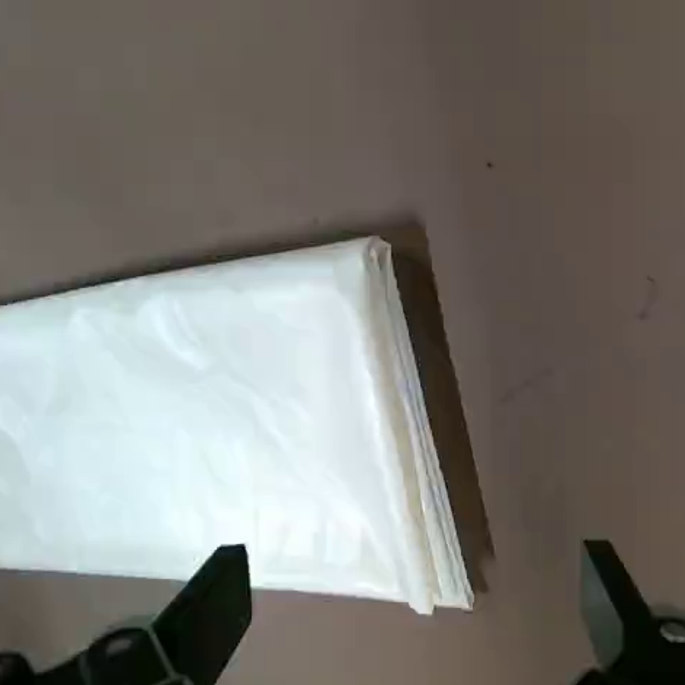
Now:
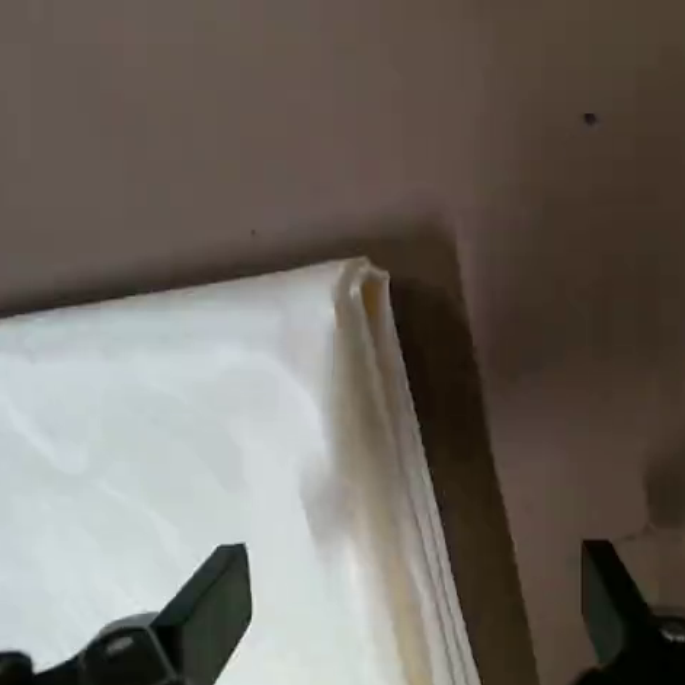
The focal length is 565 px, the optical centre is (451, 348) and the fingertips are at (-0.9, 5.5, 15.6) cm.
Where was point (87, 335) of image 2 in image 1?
[220, 280]
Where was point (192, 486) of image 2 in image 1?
[279, 373]
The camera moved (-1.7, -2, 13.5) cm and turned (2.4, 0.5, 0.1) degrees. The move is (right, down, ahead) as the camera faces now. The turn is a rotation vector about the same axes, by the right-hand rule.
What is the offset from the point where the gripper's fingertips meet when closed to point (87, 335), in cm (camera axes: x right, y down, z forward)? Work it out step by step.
Match in image 1: (220, 280)
Lens distortion: small
With the camera's turn undone = (220, 280) rotated by (-2.4, -0.5, -0.1) degrees = (215, 304)
Parallax in x = 215 - 87 = 128 px
Pixels from centre = 215 - 451 = -236 px
Depth = (focal length * move right - pixels from centre * move ahead) / parallax = (565 * (-1.7) - (-236) * 13.5) / 128 = (-960.5 - (-3186)) / 128 = 2225.5 / 128 = 17.4 cm
Right of the camera = (x - centre x) * depth / focal length = (87 - 451) * 17.4 / 565 = -11.2 cm
Down from the camera = (y - centre y) * depth / focal length = (335 - 348) * 17.4 / 565 = -0.4 cm
From the fingertips = (right, down, depth) - fingertips = (-11.2, -0.4, 17.4) - (-0.9, 5.5, 15.6) = (-10.3, -5.9, 1.8) cm
Between the fingers? no
